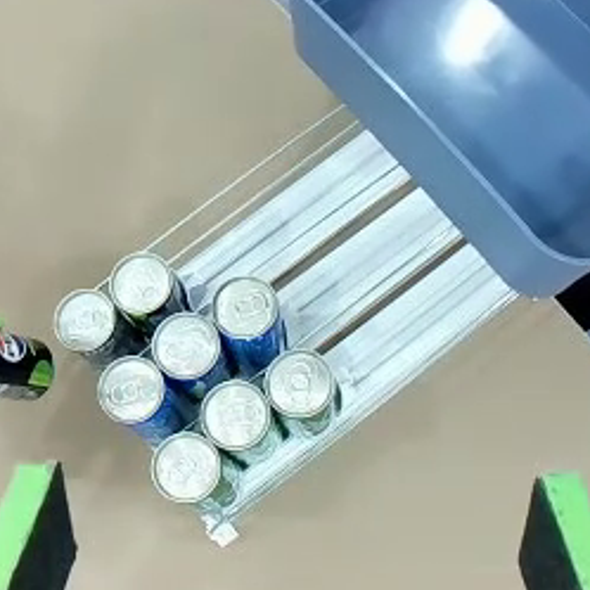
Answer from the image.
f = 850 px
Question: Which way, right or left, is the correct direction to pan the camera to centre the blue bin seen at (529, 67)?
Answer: right

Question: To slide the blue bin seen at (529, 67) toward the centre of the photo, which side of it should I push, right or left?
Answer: right

